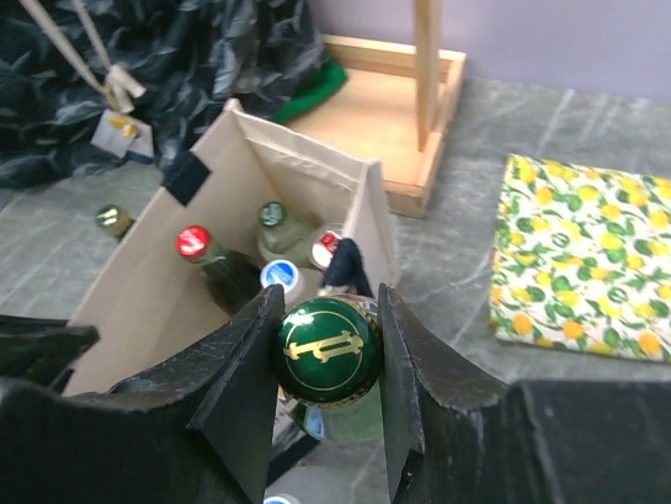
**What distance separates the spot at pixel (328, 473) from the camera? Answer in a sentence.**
From where the picture was taken, the spot at pixel (328, 473) is about 444 mm away.

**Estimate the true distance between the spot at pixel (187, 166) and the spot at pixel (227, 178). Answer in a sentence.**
The Euclidean distance from the spot at pixel (187, 166) to the spot at pixel (227, 178) measures 47 mm.

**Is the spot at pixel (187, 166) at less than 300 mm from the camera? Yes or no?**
No.

